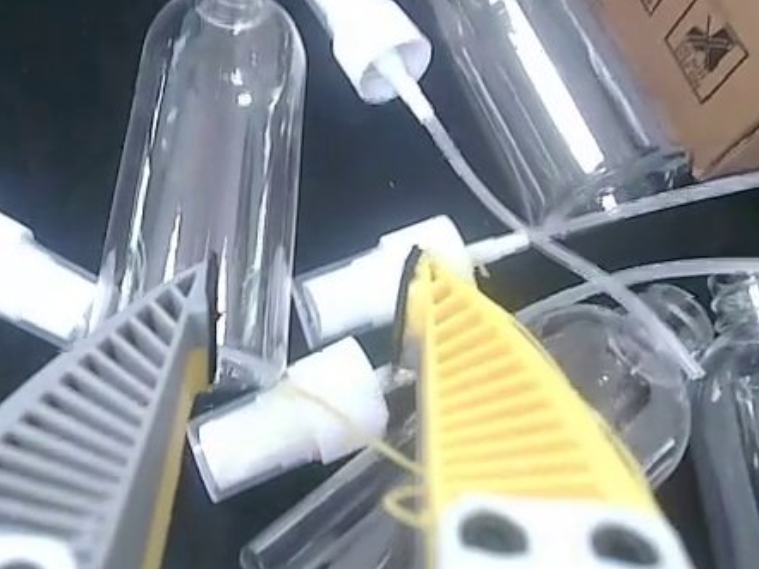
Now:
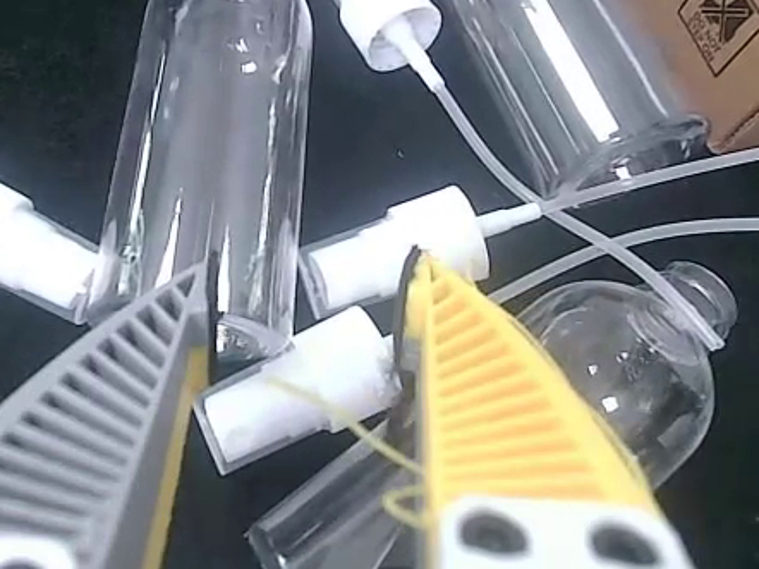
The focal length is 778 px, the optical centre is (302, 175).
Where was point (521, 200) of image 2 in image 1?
[509, 227]
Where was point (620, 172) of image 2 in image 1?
[607, 201]
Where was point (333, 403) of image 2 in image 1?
[325, 433]
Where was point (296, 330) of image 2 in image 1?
[290, 361]
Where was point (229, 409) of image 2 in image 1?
[222, 437]
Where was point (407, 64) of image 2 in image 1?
[398, 96]
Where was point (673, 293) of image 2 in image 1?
[653, 319]
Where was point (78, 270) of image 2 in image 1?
[77, 303]
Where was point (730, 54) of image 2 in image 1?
[715, 83]
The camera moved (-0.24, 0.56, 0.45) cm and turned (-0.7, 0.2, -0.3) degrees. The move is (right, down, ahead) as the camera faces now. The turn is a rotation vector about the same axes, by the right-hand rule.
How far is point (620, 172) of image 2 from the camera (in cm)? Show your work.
In image 1: (607, 201)
Lens distortion: small
Corrected for the turn = (607, 201) rotated by (0.7, -0.2, 0.3) degrees = (604, 193)
Shift in y = 193 - 172 = 21 px
Pixels from centre = 193 - 175 = 18 px
Depth = (focal length * move down - pixels from centre * move ahead) / shift = (778 * 0.56 - 18 * 0.45) / 21 = (435.68 - 8.1) / 21 = 427.58 / 21 = 20.4 cm
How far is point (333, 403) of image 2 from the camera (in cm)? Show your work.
In image 1: (325, 433)
Lens distortion: small
Corrected for the turn = (325, 433) rotated by (0.7, -0.2, 0.3) degrees = (321, 423)
Shift in y = 423 - 403 = 20 px
Pixels from centre = 423 - 175 = 248 px
Depth = (focal length * move down - pixels from centre * move ahead) / shift = (778 * 0.56 - 248 * 0.45) / 20 = (435.68 - 111.6) / 20 = 324.08 / 20 = 16.2 cm
